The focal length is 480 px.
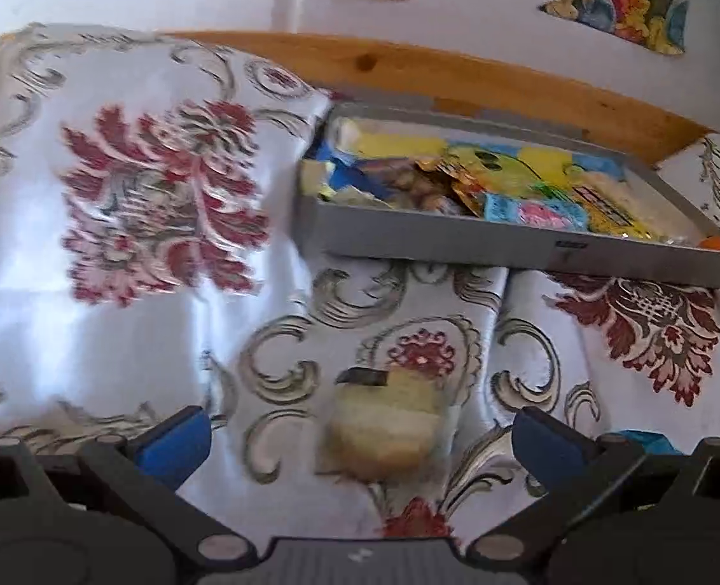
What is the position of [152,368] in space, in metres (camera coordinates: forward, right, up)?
(0.203, -0.097, -0.035)

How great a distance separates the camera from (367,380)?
0.21 m

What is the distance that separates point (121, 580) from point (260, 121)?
0.34 m

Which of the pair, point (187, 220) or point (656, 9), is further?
point (656, 9)

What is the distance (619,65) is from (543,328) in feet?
1.60

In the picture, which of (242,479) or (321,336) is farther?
(321,336)

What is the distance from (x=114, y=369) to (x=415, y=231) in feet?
0.63

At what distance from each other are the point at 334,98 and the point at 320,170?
0.823 feet

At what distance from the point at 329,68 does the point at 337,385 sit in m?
0.39

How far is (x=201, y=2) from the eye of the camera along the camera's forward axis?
0.49 metres

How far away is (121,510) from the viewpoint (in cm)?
6.9

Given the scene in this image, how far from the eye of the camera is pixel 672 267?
0.30 meters

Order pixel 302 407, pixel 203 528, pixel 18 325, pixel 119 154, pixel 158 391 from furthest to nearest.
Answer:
pixel 119 154 → pixel 302 407 → pixel 158 391 → pixel 18 325 → pixel 203 528

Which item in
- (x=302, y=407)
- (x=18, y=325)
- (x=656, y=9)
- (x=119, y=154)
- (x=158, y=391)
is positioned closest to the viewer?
(x=18, y=325)

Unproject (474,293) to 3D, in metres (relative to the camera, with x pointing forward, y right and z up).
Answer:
(0.286, 0.071, -0.001)

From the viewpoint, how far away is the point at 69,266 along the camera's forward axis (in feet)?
0.68

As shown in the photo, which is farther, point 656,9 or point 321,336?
point 656,9

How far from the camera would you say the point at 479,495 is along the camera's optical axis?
0.20m

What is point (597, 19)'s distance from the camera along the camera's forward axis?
1.623ft

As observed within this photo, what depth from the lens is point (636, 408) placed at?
244 millimetres

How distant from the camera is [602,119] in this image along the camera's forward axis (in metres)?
0.49

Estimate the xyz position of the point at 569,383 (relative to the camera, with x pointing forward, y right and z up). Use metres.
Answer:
(0.241, 0.117, -0.050)

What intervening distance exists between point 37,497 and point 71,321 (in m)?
0.16
